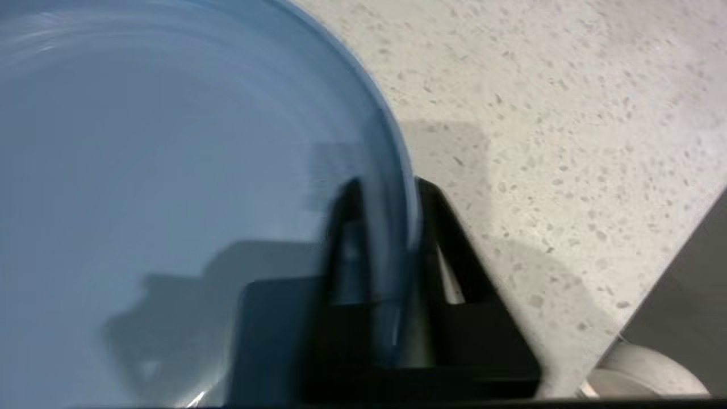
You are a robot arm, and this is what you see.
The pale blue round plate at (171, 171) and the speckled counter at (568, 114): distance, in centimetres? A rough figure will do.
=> 16
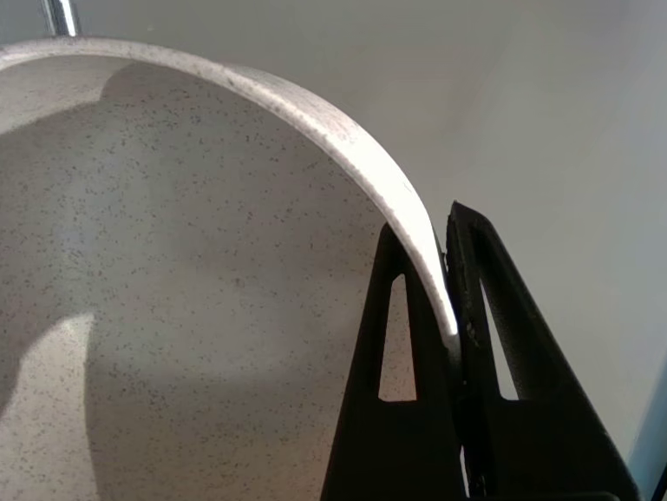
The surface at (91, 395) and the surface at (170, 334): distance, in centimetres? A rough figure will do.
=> 3
